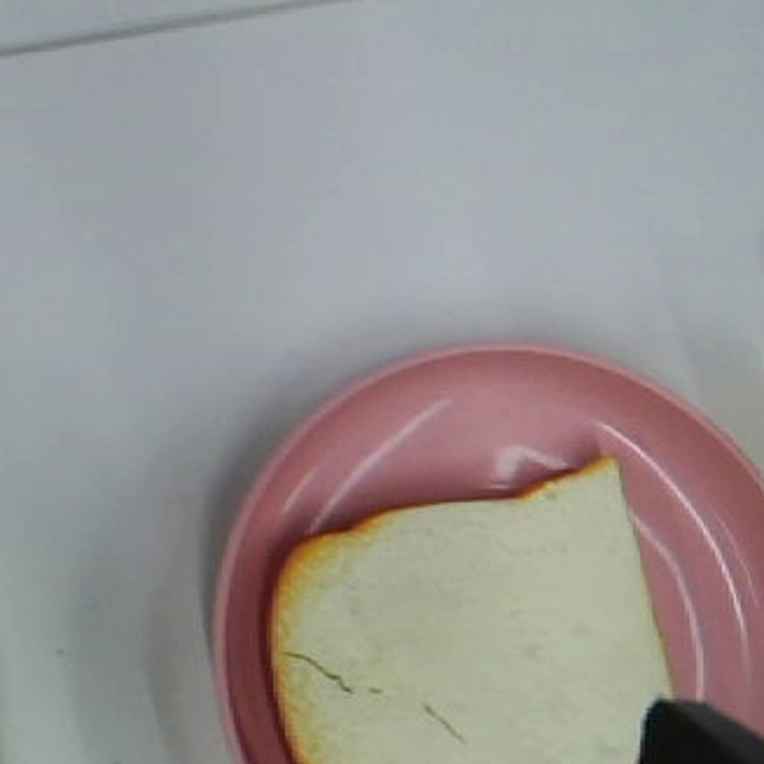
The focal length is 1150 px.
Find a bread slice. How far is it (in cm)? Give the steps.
Pixel: (470, 671)
Opposite edges: (281, 708), (653, 616)
Span in the image = √((653 − 281)² + (708 − 616)²) = 383 px
Physical span ≈ 12.8 cm
Distance from the camera = focal length × physical span ÷ span in the image = 1150 × 12.8 ÷ 383 = 38.4 cm
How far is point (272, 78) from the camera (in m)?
0.42
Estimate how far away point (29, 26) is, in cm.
41.1
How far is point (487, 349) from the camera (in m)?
0.38
